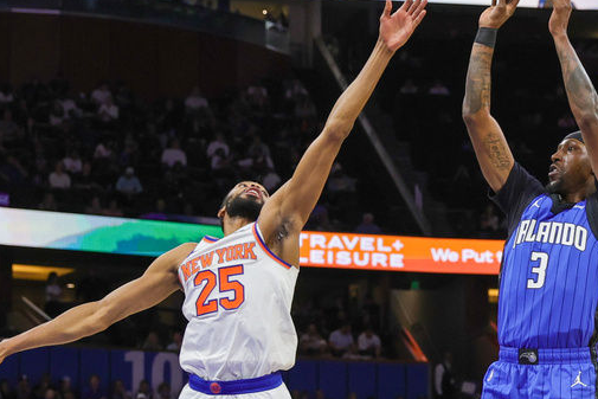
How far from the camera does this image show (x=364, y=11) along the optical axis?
34.4 meters

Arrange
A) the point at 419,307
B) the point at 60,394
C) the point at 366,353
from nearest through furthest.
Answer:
the point at 60,394
the point at 366,353
the point at 419,307

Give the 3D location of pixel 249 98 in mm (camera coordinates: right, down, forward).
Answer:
(-1185, -2401, 29544)

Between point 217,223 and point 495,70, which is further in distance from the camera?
point 495,70

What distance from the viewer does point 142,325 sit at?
2390cm

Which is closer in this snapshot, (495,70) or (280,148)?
(280,148)

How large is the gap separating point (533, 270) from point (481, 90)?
1.04 m

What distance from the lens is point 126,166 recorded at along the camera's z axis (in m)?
25.0

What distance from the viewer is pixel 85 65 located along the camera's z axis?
104 ft

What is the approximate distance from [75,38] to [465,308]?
12153 millimetres

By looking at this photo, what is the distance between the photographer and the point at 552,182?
6379 mm

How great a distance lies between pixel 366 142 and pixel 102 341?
9.08m

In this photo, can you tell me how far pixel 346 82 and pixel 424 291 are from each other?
569 cm

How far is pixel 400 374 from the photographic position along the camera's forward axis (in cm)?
2352

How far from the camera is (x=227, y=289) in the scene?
600cm

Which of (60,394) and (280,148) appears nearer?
(60,394)

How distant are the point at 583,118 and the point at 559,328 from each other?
1021 mm

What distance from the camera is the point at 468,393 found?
23575 mm

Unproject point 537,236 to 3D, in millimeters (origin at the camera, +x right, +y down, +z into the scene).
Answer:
(1202, 186, 6217)

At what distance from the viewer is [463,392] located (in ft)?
78.1

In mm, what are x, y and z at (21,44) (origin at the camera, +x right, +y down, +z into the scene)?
(-6829, -3828, 30737)

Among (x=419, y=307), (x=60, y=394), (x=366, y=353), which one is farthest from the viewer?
(x=419, y=307)

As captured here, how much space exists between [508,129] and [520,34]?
685cm
